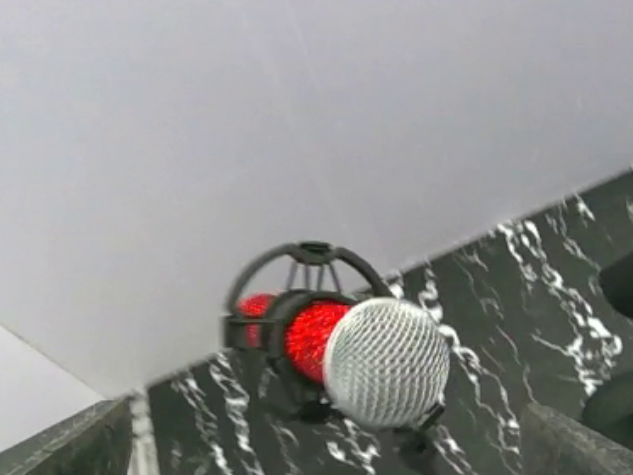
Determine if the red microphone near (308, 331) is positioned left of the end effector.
Yes.
